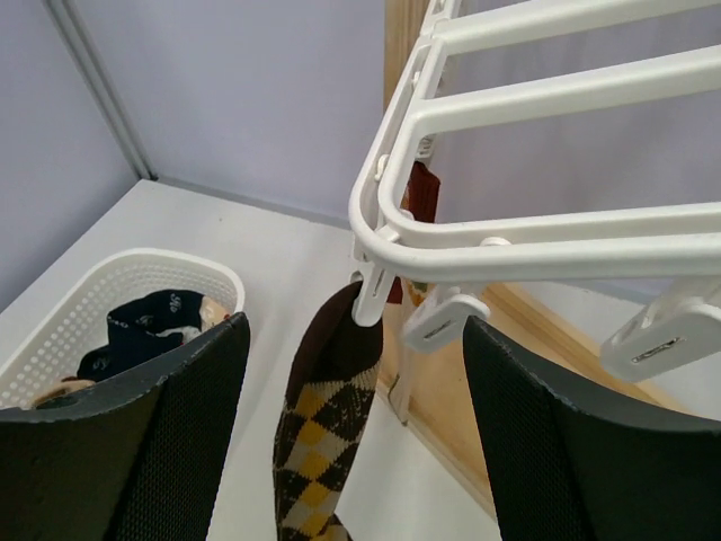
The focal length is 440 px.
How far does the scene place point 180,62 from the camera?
653mm

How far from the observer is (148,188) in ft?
2.73

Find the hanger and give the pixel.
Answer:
(541, 242)

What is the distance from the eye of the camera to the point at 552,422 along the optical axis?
79 millimetres

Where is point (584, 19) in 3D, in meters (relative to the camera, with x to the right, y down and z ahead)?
(0.117, -0.132, 0.231)

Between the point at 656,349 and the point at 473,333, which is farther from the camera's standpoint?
the point at 656,349

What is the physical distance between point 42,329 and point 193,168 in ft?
1.30

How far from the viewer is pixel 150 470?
0.08 m

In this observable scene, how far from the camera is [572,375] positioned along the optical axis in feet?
0.31

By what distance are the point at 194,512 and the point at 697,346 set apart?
170 mm

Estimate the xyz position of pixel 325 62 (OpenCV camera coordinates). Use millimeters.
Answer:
(-48, -270, 571)

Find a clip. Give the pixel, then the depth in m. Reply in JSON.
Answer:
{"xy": [372, 296], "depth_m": 0.183}

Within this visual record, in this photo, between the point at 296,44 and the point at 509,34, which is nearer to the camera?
the point at 509,34

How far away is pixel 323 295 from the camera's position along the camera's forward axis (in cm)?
66.5

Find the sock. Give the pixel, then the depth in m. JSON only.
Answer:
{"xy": [327, 416], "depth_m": 0.195}

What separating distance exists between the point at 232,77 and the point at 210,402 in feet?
2.08

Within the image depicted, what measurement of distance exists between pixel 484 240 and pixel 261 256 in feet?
1.97

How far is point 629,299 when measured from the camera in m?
0.65

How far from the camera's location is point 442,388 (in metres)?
0.56

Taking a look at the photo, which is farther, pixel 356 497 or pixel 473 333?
pixel 356 497
